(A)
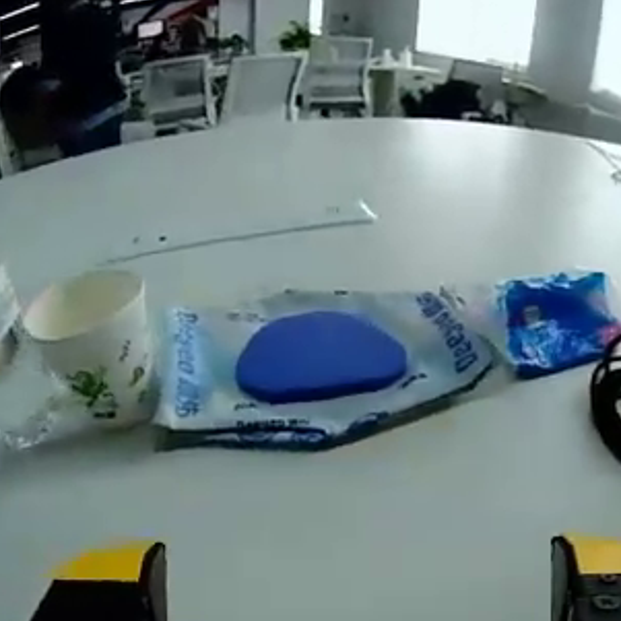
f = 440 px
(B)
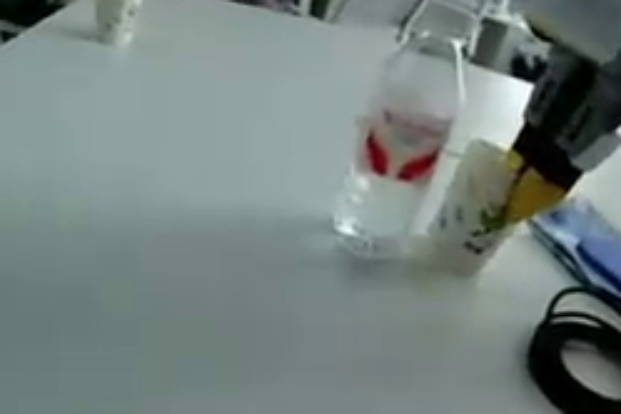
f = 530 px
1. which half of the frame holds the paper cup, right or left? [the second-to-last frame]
Left.
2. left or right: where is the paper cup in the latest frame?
Right.
